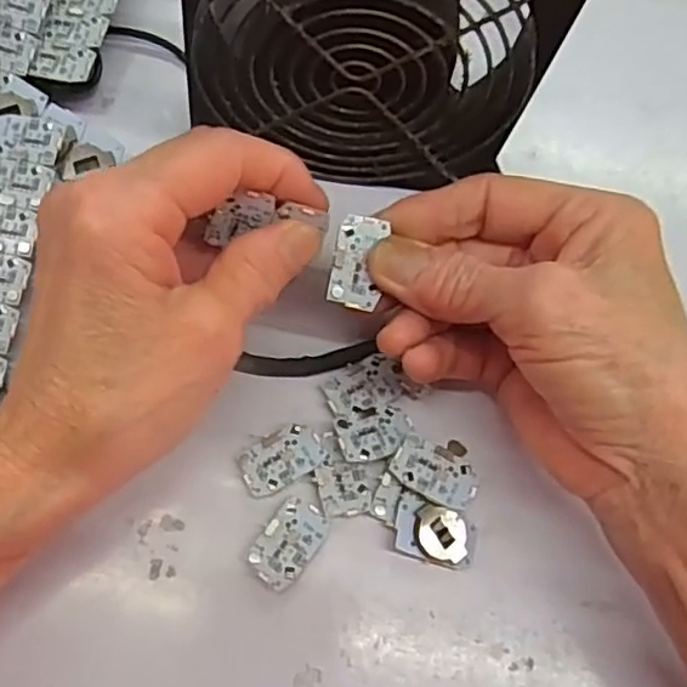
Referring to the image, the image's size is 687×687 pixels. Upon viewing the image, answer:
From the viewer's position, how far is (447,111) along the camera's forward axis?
25.7 cm

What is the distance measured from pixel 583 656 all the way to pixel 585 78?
0.24 metres

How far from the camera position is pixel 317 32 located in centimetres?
22.7

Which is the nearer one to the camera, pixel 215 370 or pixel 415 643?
pixel 215 370

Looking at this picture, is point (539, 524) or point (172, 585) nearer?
point (172, 585)

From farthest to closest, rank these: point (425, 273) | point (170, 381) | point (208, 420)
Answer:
point (208, 420) → point (425, 273) → point (170, 381)

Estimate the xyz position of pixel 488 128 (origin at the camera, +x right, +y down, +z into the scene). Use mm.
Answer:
(51, -77, 264)

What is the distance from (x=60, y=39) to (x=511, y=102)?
0.18 m

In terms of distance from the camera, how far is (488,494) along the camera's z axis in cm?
26.2

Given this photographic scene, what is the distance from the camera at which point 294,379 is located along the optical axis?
26.2 cm

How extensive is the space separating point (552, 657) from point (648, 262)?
130mm

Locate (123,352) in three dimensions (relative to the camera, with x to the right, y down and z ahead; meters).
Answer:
(-0.057, 0.002, 0.179)

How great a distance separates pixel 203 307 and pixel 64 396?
1.68 inches

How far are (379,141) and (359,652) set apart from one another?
0.18 metres

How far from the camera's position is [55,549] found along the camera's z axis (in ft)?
0.75

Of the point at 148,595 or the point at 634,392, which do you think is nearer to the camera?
the point at 634,392

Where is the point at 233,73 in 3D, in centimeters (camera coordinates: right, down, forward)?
(-3.9, -9.4, 24.7)

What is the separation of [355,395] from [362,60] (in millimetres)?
115

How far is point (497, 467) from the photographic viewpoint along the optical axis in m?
0.27

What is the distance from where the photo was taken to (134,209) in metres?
0.18

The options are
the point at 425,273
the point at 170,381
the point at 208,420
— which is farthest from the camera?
the point at 208,420

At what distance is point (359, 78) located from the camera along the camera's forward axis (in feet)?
0.80

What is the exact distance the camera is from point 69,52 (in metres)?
0.28
